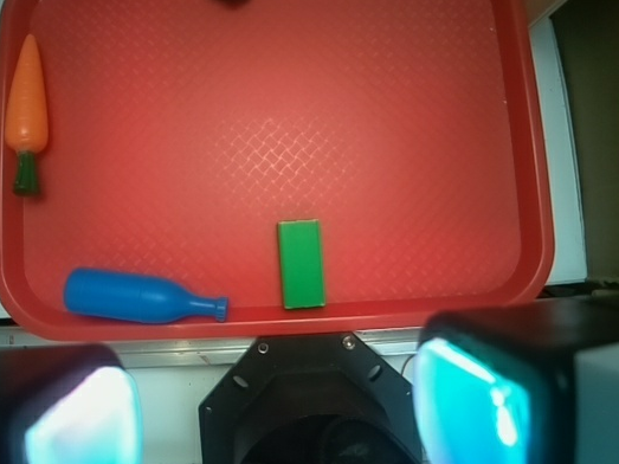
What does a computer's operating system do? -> It manages the computer's hardware and lets other programs run.
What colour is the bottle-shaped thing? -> Blue
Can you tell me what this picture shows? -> A red tray seen from above holds a toy carrot, a bottle-shaped object and a small rectangular block, with part of a gripper along the bottom edge.
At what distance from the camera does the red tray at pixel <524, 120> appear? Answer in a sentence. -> It's about 312 mm away.
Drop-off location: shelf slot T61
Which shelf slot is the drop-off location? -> Shelf slot T61
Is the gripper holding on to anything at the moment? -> No, there is nothing between its fingers.
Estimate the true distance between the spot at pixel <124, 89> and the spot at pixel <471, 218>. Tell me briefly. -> 288 mm or so.
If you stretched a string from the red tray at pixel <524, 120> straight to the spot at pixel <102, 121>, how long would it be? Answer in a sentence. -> That's roughly 330 mm.
